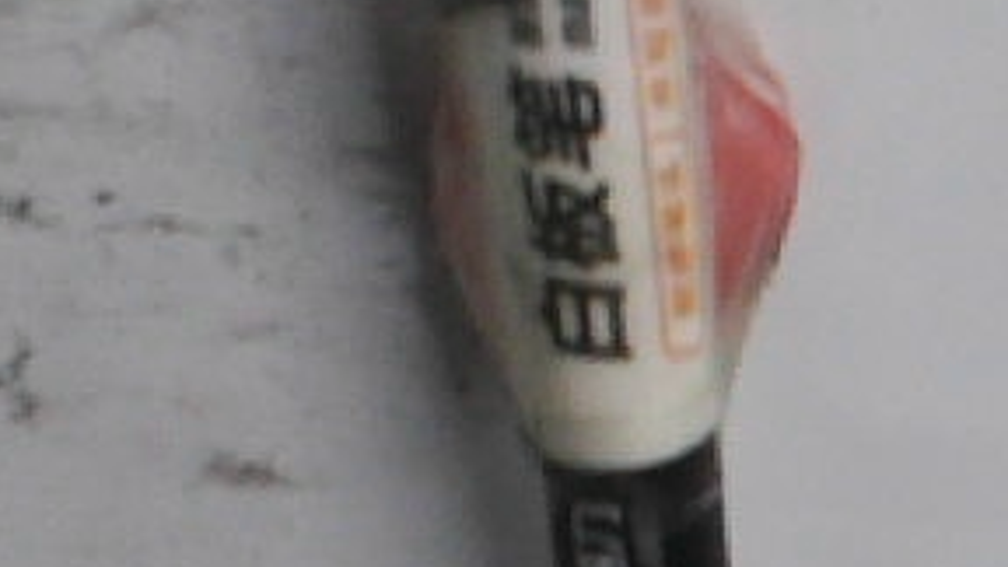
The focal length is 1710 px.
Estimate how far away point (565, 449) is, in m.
0.13
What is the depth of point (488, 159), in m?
0.12
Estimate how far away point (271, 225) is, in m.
0.14
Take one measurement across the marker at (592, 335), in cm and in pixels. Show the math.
Actual size ≈ 1.7 cm
Edges: (491, 344), (718, 326)
Apparent size = √((718 − 491)² + (344 − 326)²) = 228 px
